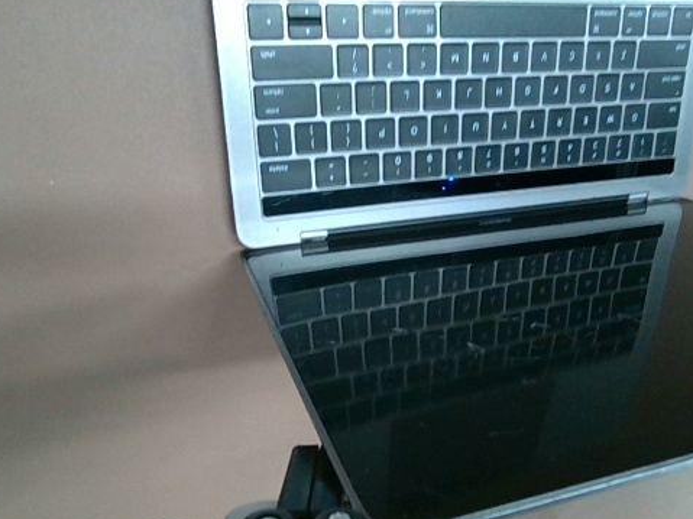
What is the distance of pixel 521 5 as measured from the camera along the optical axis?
11.84 inches

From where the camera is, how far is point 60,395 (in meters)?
0.29

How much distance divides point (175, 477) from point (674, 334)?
0.895ft

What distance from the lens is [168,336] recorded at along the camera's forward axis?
11.86 inches

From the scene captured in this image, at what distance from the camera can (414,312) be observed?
0.753 ft

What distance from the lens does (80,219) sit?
0.27m

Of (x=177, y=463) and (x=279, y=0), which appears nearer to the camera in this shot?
(x=279, y=0)

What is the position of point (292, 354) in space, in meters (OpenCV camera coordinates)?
(-0.019, 0.035, 0.203)

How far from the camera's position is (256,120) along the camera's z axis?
278 millimetres

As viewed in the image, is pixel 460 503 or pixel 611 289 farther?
pixel 611 289

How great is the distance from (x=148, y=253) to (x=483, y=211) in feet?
0.62

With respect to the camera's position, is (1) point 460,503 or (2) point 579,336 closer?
(1) point 460,503

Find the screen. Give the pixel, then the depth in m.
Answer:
(524,363), 0.191 m

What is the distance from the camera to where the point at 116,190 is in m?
0.27

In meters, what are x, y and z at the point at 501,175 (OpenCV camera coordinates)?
(0.091, -0.049, 0.328)

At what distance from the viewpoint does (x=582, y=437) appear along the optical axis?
15.4cm

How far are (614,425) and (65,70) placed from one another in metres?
0.26
